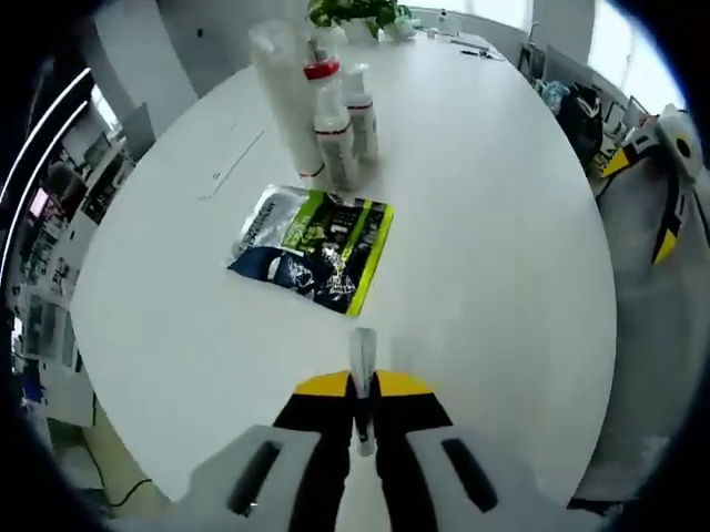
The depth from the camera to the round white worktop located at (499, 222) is 8.4 inches.
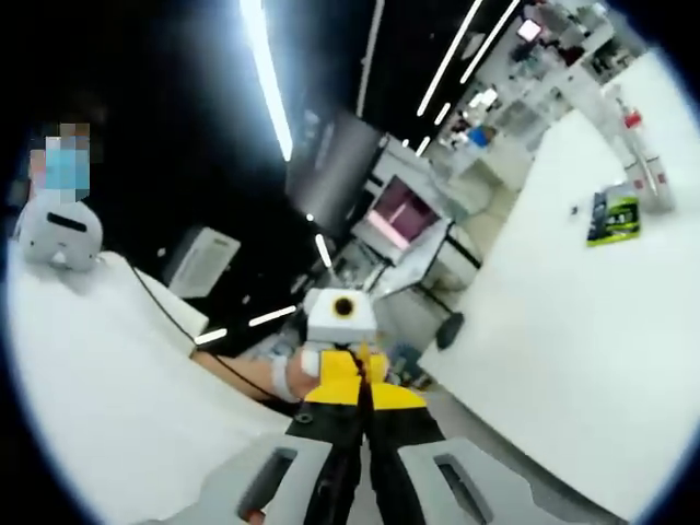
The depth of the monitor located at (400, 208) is 31.6 inches.
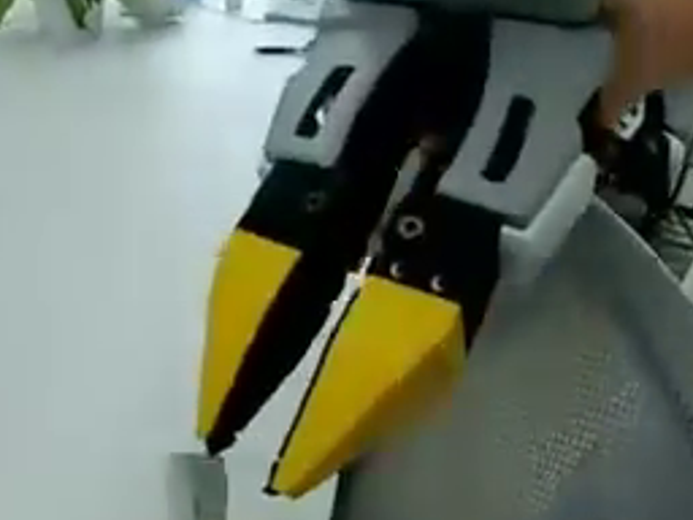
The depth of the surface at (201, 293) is 16.2 inches.
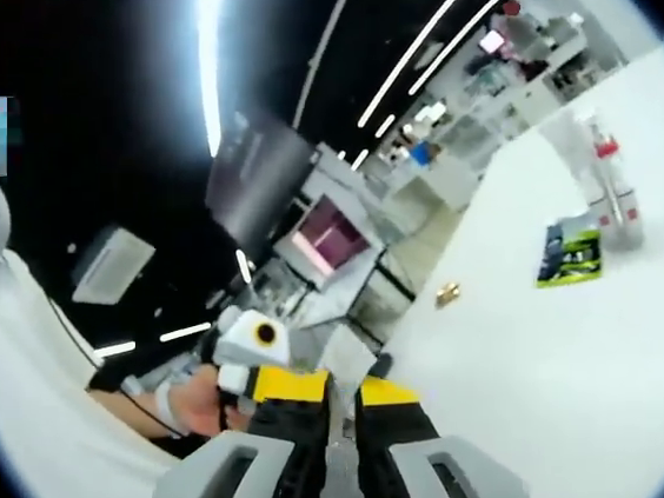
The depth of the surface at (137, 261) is 84.0 inches.
